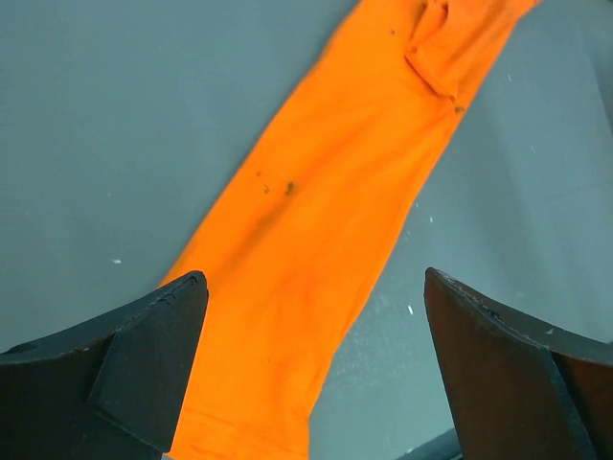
Is the orange cloth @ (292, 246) left or right of the robot hand? Tell me briefly.
Answer:
Left, that's it.
Tell me the along-axis distance from the gripper's tips to the orange cloth. Answer in millimeters. Tell me briefly.
Answer:
Looks like 104 mm.
